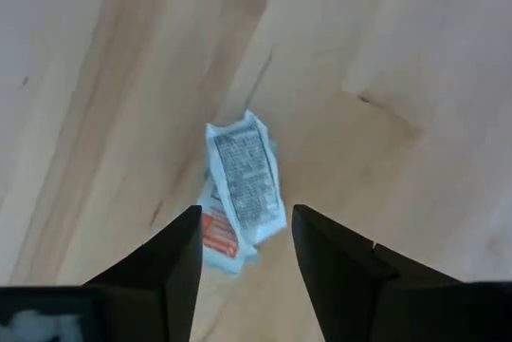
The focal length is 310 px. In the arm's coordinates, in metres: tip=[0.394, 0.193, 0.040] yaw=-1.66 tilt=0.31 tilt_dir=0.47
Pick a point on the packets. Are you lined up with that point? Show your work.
Packets: pixel (241, 194)
Going straight down, the gripper lands at: (259, 204)
Offset right in the image ≈ -0.008 m
Offset up in the image ≈ 0.005 m
Image right, in the arm's axes = (cos(yaw), sin(yaw)) = (cos(-1.66), sin(-1.66)) = (-0.089, -0.996)
Image up, in the arm's axes = (-sin(yaw), cos(yaw)) = (0.996, -0.089)
Move = offset right × image right + offset up × image up = -0.008 × (-0.089, -0.996) + 0.005 × (0.996, -0.089) = (0.006, 0.008) m
Target = tip + move = (0.394, 0.193) + (0.006, 0.008) = (0.400, 0.201) m
Distance to move = √(0.006² + 0.008²) = 0.010 m
Lined up (within 0.02 m)? 0.010 < 0.02, so yes
